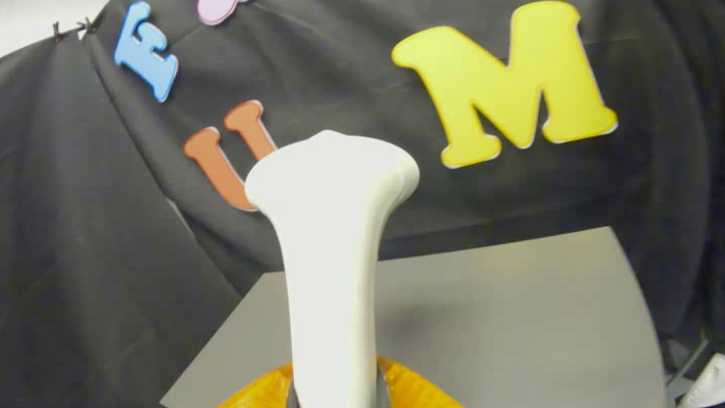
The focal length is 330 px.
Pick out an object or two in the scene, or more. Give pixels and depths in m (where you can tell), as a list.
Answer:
- white garment steamer (331, 288): 0.129 m
- black cloth wall (37, 217)
- grey table (525, 339): 0.250 m

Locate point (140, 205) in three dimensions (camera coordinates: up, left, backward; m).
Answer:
(0.012, 0.684, -0.850)

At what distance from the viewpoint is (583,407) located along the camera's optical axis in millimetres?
160

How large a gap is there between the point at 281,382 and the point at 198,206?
88.7cm

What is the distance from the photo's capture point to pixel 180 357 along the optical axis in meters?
0.868

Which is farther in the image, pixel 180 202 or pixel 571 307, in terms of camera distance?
pixel 180 202

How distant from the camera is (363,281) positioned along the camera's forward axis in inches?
5.35

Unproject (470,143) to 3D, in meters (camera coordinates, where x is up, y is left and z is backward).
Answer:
(0.136, -0.210, -0.606)

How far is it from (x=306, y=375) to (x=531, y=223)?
66.6 cm

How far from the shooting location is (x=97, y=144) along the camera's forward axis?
746mm

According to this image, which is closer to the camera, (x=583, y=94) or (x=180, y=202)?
(x=583, y=94)

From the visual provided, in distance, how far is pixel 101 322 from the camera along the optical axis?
2.284 ft

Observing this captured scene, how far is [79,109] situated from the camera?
0.691 meters

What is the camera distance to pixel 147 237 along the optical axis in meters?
0.858

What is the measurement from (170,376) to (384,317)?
979mm

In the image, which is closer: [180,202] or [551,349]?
[551,349]

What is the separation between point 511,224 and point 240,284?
34.11 inches

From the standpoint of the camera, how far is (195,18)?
594mm
